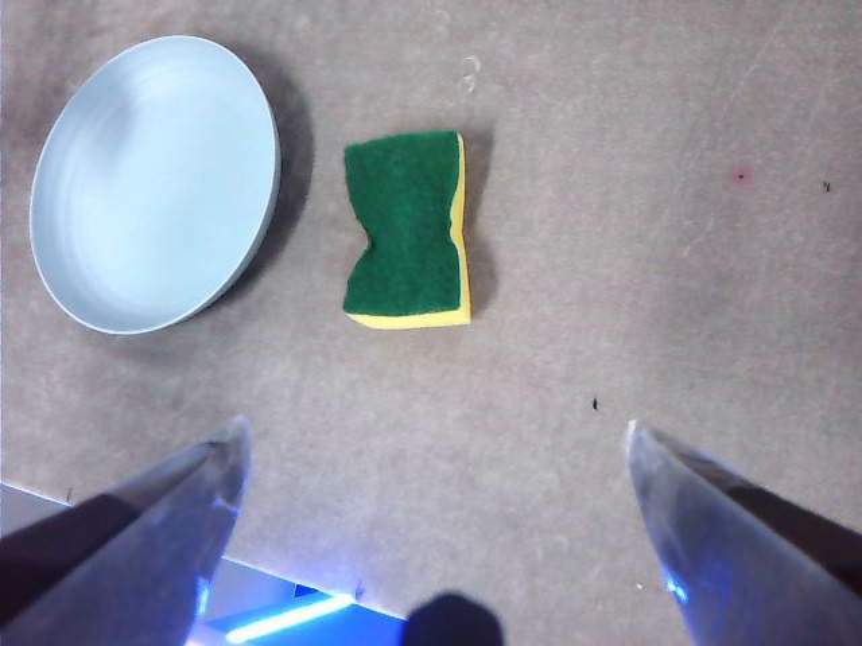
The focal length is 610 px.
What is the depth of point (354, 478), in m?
0.34
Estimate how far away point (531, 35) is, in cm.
34.9
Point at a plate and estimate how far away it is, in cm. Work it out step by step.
Location: (156, 178)
Opposite edges: (107, 331), (204, 39)
Apparent size = √((204 − 107)² + (331 − 39)²) = 308 px
Actual size ≈ 20.1 cm
Distance from the camera = focal length × actual size / apparent size = 610 × 20.1 / 308 = 39.8 cm
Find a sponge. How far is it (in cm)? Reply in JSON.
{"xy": [406, 178], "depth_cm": 32.4}
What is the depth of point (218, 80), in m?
0.41
